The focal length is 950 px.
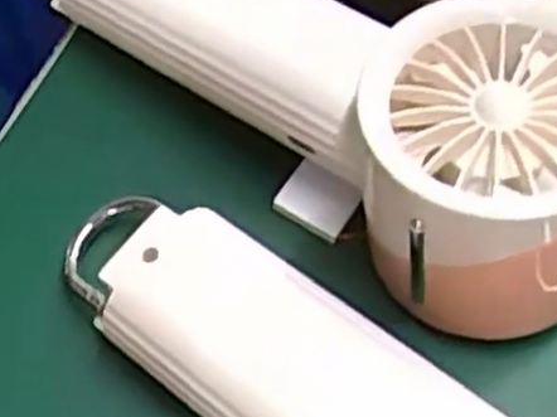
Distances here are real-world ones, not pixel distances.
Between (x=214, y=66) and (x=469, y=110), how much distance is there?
7.2 centimetres

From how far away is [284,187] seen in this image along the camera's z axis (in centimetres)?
26.7

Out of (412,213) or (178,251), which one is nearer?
(412,213)

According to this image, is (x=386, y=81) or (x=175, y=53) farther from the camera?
(x=175, y=53)

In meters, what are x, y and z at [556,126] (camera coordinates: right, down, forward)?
(0.062, -0.018, 0.212)

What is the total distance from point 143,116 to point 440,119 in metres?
0.104

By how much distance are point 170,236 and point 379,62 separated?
0.065 meters

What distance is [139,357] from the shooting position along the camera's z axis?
22.8 centimetres

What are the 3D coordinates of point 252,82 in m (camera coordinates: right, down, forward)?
(-0.007, -0.032, 0.244)

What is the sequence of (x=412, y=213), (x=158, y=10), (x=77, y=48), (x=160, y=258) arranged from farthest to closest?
(x=77, y=48), (x=158, y=10), (x=160, y=258), (x=412, y=213)

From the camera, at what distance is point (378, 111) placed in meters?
0.215

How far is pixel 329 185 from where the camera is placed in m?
0.264

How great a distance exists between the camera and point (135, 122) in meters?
0.283

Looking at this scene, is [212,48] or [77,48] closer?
[212,48]

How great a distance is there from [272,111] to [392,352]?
70 millimetres

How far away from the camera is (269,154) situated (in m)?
0.267

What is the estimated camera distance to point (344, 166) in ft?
0.781

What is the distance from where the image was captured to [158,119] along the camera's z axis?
11.09 inches

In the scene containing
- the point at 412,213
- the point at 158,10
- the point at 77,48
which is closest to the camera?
the point at 412,213

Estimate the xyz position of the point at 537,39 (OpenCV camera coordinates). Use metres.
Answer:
(0.061, -0.040, 0.224)

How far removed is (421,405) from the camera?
0.207 m
